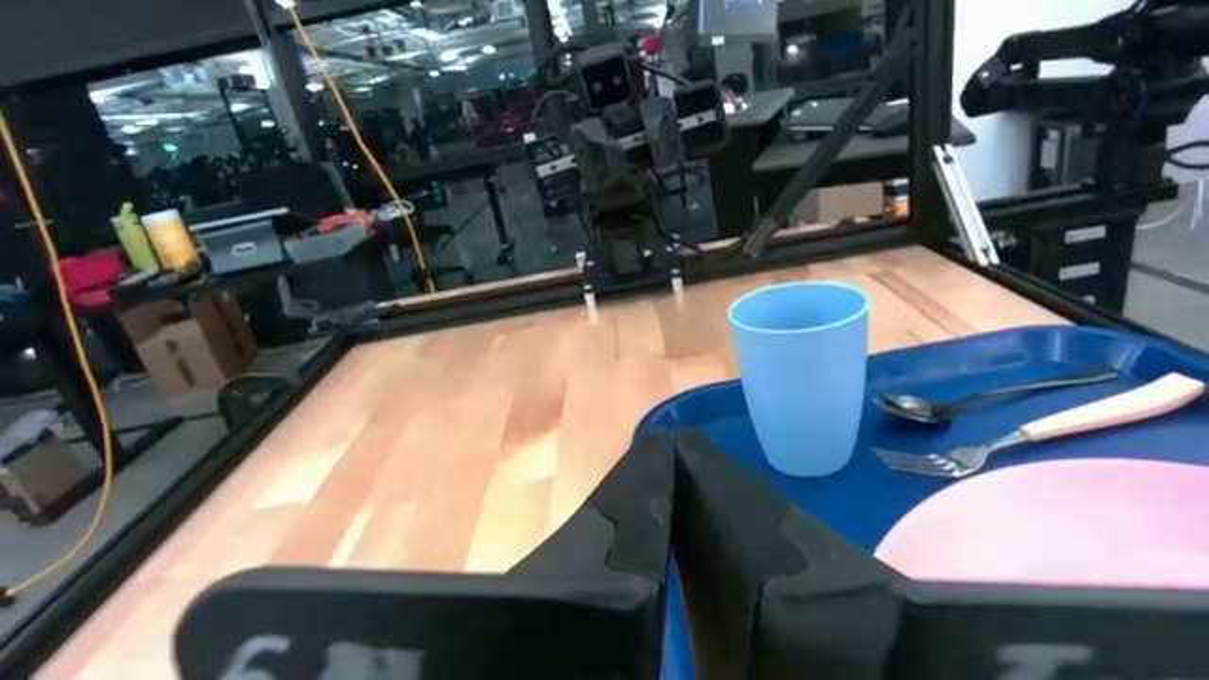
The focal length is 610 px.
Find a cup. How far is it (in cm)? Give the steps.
Position in the image: (786, 397)
Opposite edges: (798, 284), (798, 475)
Span in the image = 475 - 284 = 191 px
Real span ~ 11.5 cm
Distance = focal length * real span / span in the image = 610 * 11.5 / 191 = 36.7 cm
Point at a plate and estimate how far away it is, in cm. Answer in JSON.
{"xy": [1089, 520], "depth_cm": 28.6}
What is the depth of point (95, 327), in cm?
395.2
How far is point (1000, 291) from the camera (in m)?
0.586
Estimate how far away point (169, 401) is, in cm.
385.8
